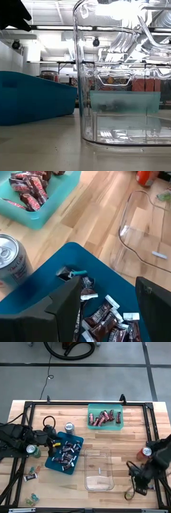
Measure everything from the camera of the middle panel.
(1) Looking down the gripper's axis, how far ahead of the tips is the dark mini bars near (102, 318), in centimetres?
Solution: 13.4 cm in the pointing direction.
